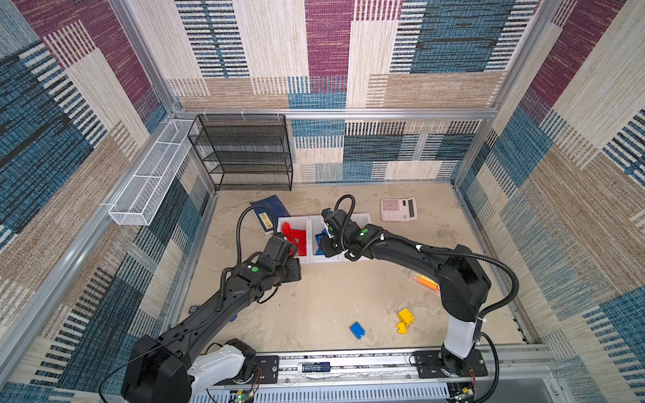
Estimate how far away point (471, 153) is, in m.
1.111
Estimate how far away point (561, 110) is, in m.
0.703
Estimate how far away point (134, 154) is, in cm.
76.9
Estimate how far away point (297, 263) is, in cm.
76.5
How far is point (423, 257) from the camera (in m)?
0.529
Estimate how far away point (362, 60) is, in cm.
82.7
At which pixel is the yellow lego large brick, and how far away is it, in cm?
(407, 318), 81.5 cm
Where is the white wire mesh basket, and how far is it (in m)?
(136, 205), 0.710 m
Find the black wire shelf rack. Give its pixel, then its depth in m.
(240, 151), 1.114 m
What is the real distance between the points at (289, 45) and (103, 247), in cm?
77.0
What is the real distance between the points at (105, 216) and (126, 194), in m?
0.086
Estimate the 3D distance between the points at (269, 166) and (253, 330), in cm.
69.1
